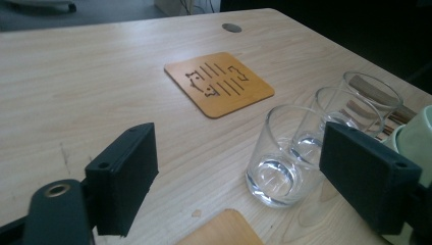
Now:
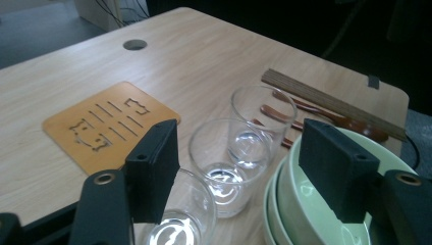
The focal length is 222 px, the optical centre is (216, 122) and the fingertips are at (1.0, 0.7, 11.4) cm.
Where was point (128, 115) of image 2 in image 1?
[232, 78]
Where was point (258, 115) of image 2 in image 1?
[345, 109]
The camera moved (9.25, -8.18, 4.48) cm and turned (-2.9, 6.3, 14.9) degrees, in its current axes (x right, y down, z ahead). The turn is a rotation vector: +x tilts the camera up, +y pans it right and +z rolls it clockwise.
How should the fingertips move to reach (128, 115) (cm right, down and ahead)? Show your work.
In image 1: (232, 78)
Lens distortion: small
Corrected for the turn = (232, 78) rotated by (2.9, -6.3, -14.9) degrees = (194, 67)
Parallax in x = 194 - 128 = 66 px
Pixels from centre = 194 - 216 = -22 px
Depth = (focal length × move right - pixels from centre × move ahead) / parallax = (222 × 9.25 - (-22) × 4.48) / 66 = (2053.5 - (-98.56)) / 66 = 2152.06 / 66 = 32.6 cm
Right of the camera = (x - centre x) × depth / focal length = (128 - 216) × 32.6 / 222 = -12.9 cm
Down from the camera = (y - centre y) × depth / focal length = (115 - 122) × 32.6 / 222 = -1.0 cm
From the fingertips = (right, down, depth) - fingertips = (-12.9, -1.0, 32.6) - (1.0, 0.7, 11.4) = (-13.9, -1.7, 21.2) cm
Would the fingertips close on that exact spot? no
